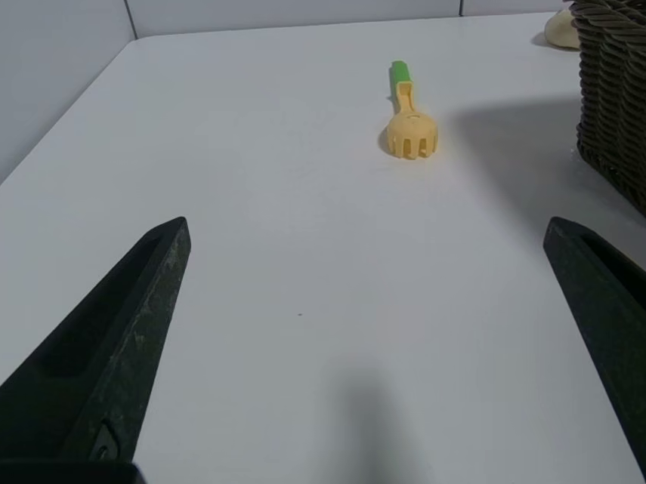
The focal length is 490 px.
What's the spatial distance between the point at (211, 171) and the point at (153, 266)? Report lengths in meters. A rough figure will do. About 0.28 m.
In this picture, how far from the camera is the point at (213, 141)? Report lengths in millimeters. About 396 mm from the camera.
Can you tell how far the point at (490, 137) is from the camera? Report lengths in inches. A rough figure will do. That's 15 in.
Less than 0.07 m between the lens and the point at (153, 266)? No.
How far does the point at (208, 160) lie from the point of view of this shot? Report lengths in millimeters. Estimated at 375 mm.
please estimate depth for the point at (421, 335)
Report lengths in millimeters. Close to 245 mm.
